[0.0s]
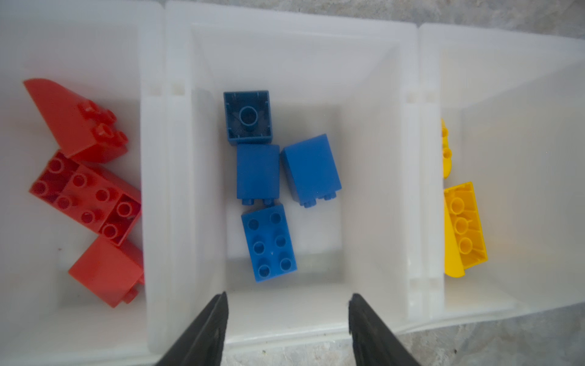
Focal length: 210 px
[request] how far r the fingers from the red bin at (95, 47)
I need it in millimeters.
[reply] approximately 148 mm
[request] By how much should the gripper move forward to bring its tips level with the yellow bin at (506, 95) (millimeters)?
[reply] approximately 101 mm
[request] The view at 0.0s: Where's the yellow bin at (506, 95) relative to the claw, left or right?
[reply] right
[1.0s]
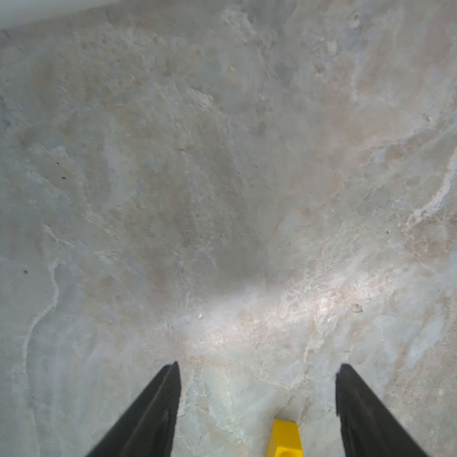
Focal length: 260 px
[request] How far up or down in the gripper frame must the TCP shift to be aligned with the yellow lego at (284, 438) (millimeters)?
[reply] down by 89 mm
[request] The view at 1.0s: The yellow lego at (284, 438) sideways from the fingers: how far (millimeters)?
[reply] right by 17 mm
